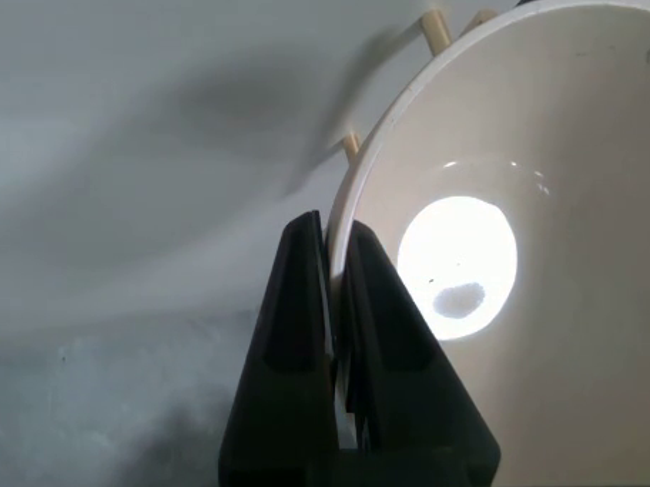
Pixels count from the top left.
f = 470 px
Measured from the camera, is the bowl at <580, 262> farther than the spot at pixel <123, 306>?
No.
